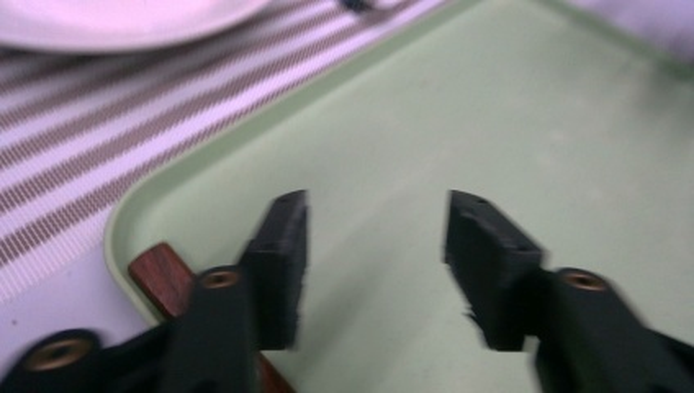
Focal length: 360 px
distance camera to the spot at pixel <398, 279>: 15.6 cm
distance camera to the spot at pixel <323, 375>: 13.1 cm
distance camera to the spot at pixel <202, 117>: 19.0 cm
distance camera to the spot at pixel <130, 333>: 13.1 cm
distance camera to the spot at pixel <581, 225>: 18.8 cm
